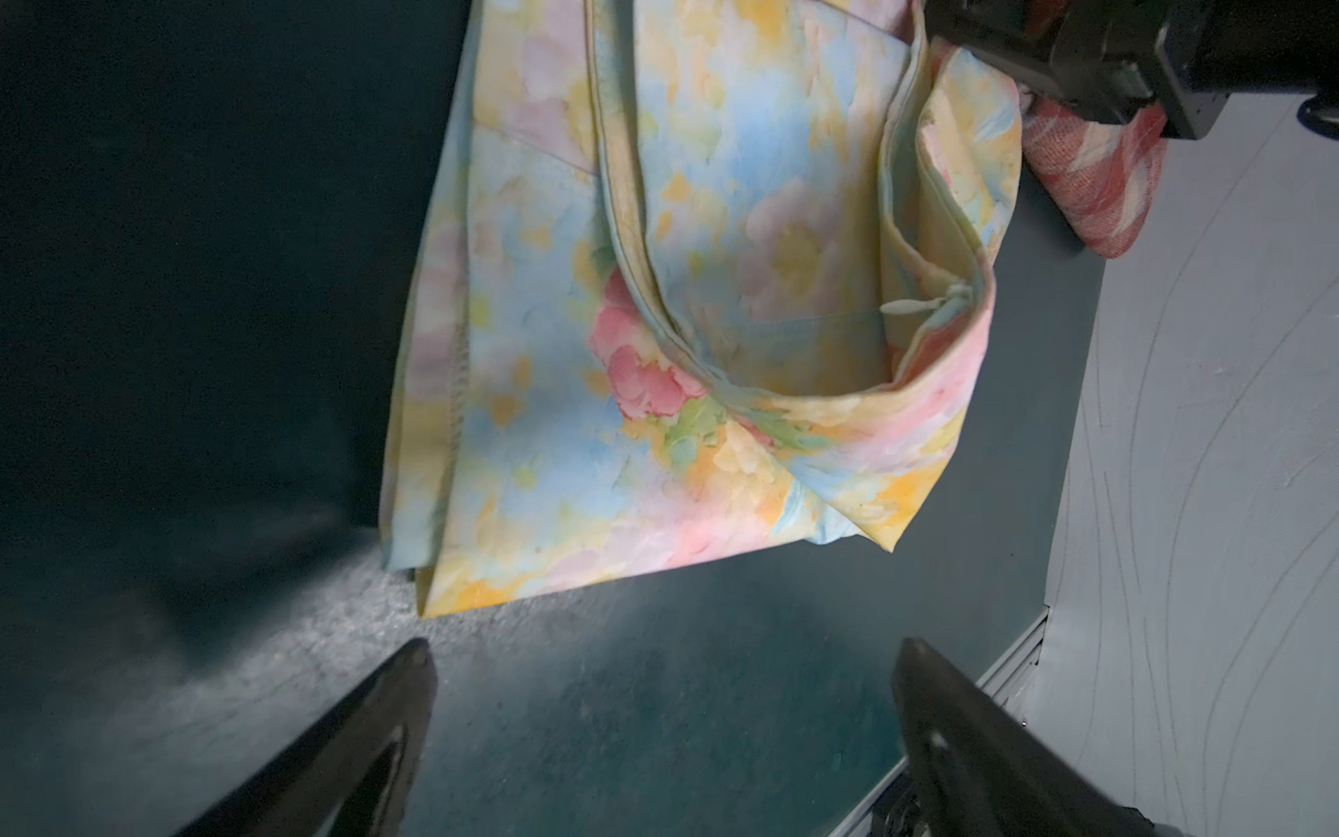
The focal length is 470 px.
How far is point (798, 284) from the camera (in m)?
0.164
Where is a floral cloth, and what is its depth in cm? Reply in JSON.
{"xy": [704, 291], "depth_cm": 14.2}
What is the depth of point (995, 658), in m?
0.462
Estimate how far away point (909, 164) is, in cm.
18.3
